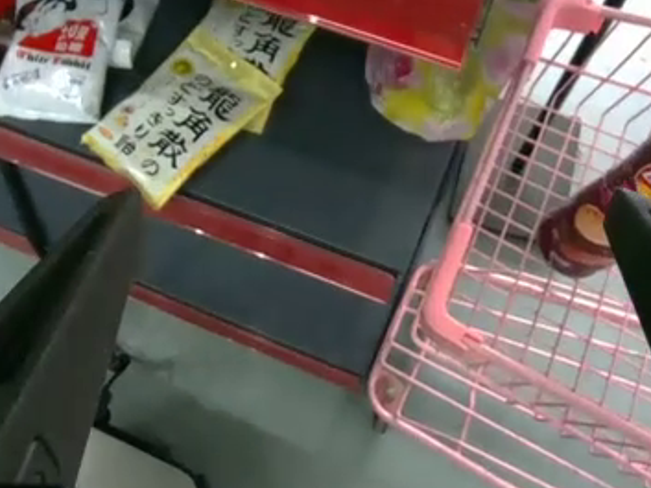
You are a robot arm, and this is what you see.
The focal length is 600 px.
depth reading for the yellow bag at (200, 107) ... 669 mm.
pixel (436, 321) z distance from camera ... 386 mm.
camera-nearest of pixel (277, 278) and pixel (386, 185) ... Pixel (386, 185).
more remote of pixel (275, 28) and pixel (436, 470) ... Pixel (436, 470).
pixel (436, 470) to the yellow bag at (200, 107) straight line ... 755 mm.
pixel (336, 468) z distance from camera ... 1070 mm.
